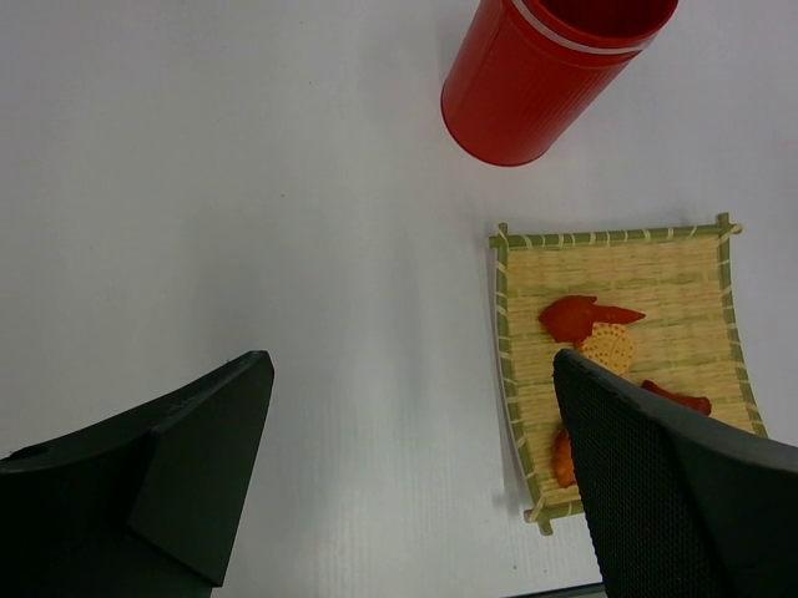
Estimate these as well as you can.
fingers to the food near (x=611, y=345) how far Estimated at 27.5 centimetres.
